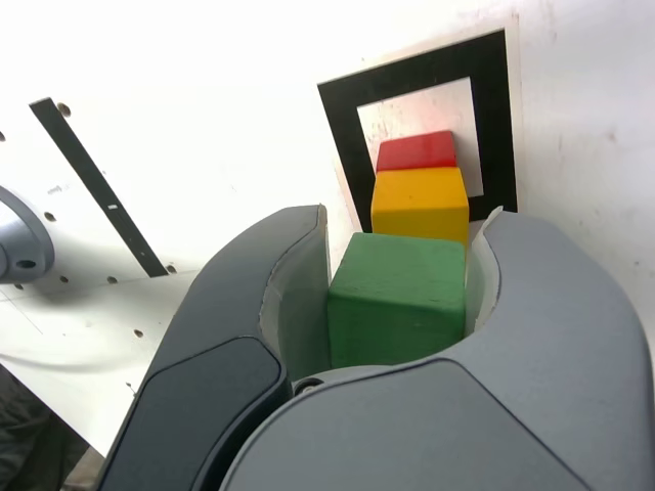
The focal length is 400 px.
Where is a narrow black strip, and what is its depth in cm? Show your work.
Pixel: (94, 183)
Edges: (39, 102), (157, 275)
Span in the image = sqrt((157 - 39)**2 + (275 - 102)**2) = 209 px
Real span ~ 14.7 cm
Depth = focal length * real span / span in the image = 400 * 14.7 / 209 = 28.1 cm
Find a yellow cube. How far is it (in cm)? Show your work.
Pixel: (421, 203)
Edges: (372, 207), (467, 207)
Span in the image = 467 - 372 = 95 px
Real span ~ 3.9 cm
Depth = focal length * real span / span in the image = 400 * 3.9 / 95 = 16.4 cm
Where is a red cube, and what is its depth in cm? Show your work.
Pixel: (417, 151)
Edges: (377, 154), (456, 148)
Span in the image = sqrt((456 - 377)**2 + (154 - 148)**2) = 79 px
Real span ~ 4.1 cm
Depth = focal length * real span / span in the image = 400 * 4.1 / 79 = 20.8 cm
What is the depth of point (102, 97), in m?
0.25
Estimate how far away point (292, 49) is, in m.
0.21
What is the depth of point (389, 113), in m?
0.22
